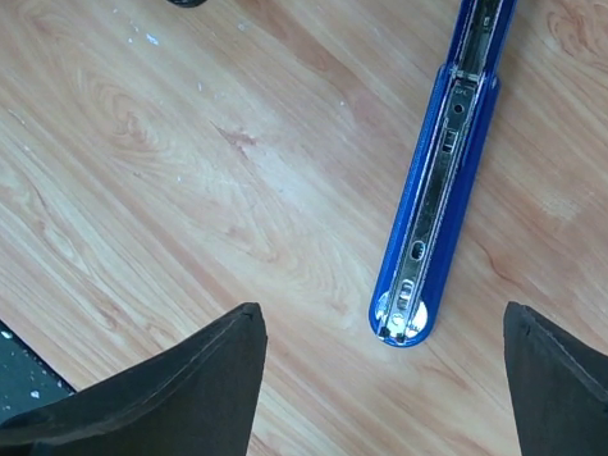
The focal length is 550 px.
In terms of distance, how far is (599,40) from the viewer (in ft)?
0.829

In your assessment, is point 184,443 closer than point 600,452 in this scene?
No

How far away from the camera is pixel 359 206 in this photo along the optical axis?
0.303 metres

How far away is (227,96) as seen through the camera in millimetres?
318

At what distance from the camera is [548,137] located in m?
0.267

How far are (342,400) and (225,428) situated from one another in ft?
0.727

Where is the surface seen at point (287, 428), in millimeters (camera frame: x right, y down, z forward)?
(-9, 123, 338)

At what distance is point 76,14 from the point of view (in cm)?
34.0

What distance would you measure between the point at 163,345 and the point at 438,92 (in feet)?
0.742

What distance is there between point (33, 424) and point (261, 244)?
24.6cm

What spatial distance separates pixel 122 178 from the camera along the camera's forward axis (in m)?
0.347

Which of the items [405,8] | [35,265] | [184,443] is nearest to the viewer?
[184,443]

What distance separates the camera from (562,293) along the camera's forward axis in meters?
0.275

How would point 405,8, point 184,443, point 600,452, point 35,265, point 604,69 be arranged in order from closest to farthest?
point 600,452, point 184,443, point 604,69, point 405,8, point 35,265

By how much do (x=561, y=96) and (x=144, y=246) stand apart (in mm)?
252

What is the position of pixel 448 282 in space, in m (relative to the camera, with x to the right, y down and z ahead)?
(0.080, 0.030, 0.294)

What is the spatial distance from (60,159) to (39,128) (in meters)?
0.022

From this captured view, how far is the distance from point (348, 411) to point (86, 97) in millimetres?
241

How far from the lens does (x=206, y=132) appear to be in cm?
32.5

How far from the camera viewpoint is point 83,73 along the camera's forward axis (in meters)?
0.344

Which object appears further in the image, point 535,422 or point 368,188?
point 368,188

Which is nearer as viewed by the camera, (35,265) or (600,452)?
(600,452)

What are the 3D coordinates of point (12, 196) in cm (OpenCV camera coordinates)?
(-18.0, -1.9, 37.3)
